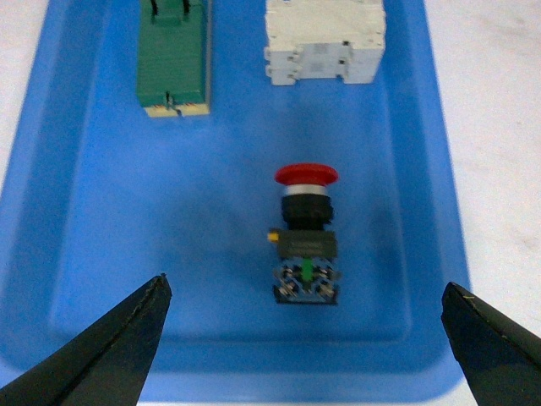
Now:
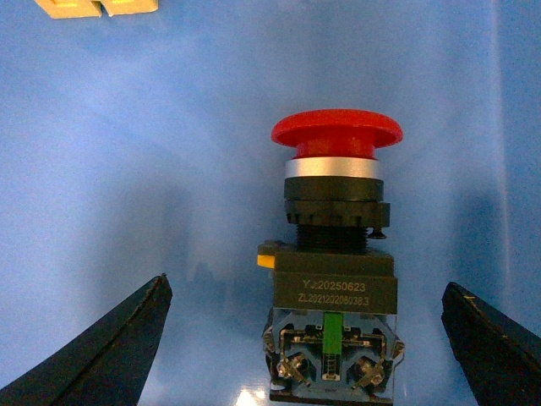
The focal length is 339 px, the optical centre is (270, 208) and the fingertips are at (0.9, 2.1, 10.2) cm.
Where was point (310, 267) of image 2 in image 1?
[295, 237]
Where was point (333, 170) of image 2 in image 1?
[305, 191]
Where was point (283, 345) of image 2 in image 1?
[283, 277]
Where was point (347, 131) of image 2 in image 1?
[312, 173]
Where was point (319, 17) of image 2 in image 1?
[297, 116]
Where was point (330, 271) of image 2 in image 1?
[305, 238]
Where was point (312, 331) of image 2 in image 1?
[297, 268]
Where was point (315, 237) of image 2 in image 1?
[297, 223]
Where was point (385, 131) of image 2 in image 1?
[329, 173]
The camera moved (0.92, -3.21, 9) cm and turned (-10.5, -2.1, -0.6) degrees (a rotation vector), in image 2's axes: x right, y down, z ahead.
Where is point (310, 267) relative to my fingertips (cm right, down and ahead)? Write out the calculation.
Match in image 1: (295, 237)
Lens distortion: small
Corrected for the turn = (295, 237) rotated by (10.5, 2.1, 0.6) degrees = (308, 175)
Disparity in y = 175 - 267 = -92 px
Pixels from centre = 175 - 208 = -33 px
Depth = (focal length · move down - pixels from centre · move ahead) / disparity = (339 · (-3.21) - (-33) · 9) / (-92) = (-1088.19 - (-297)) / (-92) = -791.19 / (-92) = 8.6 cm
Right of the camera = (x - centre x) · depth / focal length = (310 - 270) · 8.6 / 339 = 1.0 cm
Down from the camera = (y - centre y) · depth / focal length = (267 - 208) · 8.6 / 339 = 1.5 cm
Offset = (right, down, depth) - fingertips = (1.0, 1.5, 8.6) - (0.9, 2.1, 10.2) = (0.1, -0.6, -1.6) cm
Would closing now pinch that exact spot? maybe
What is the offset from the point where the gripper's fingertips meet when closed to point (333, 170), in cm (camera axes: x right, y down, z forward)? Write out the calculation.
Match in image 1: (305, 191)
Lens distortion: small
Corrected for the turn = (305, 191) rotated by (10.5, 2.1, 0.6) degrees = (319, 128)
Disparity in y = 128 - 170 = -42 px
Pixels from centre = 128 - 208 = -80 px
Depth = (focal length · move down - pixels from centre · move ahead) / disparity = (339 · (-3.21) - (-80) · 9) / (-42) = (-1088.19 - (-720)) / (-42) = -368.19 / (-42) = 8.8 cm
Right of the camera = (x - centre x) · depth / focal length = (333 - 270) · 8.8 / 339 = 1.6 cm
Down from the camera = (y - centre y) · depth / focal length = (170 - 208) · 8.8 / 339 = -1.0 cm
Offset = (right, down, depth) - fingertips = (1.6, -1.0, 8.8) - (0.9, 2.1, 10.2) = (0.7, -3.1, -1.4) cm
Would closing now pinch that exact spot? no
